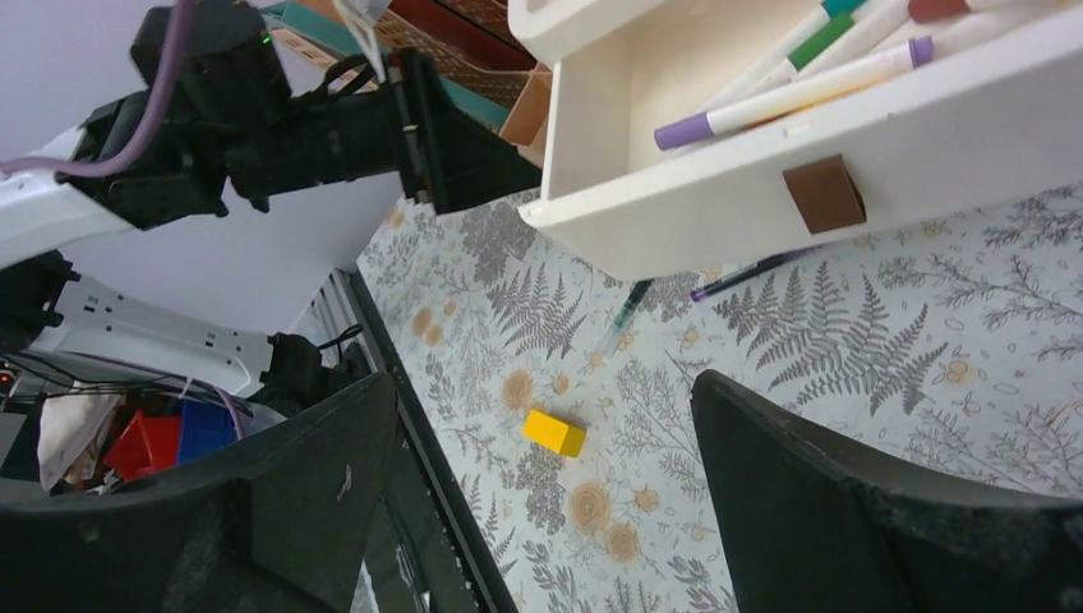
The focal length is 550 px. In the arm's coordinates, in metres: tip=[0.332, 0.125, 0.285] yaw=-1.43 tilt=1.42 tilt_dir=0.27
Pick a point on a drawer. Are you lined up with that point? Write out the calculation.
Drawer: at (957, 139)
Going straight down, the gripper lands at: (840, 507)
Gap right in the image ≈ 0.109 m
Gap up in the image ≈ 0.079 m
Image right, in the arm's axes = (cos(yaw), sin(yaw)) = (cos(-1.43), sin(-1.43)) = (0.140, -0.990)
Image up, in the arm's axes = (-sin(yaw), cos(yaw)) = (0.990, 0.140)
Move = gap right × image right + gap up × image up = 0.109 × (0.140, -0.990) + 0.079 × (0.990, 0.140) = (0.093, -0.097) m
New position = tip + move = (0.332, 0.125) + (0.093, -0.097) = (0.425, 0.028) m
Length of the move = √(0.093² + (-0.097)²) = 0.134 m
Lined up (within 0.02 m)? 0.134 ≥ 0.02, so no
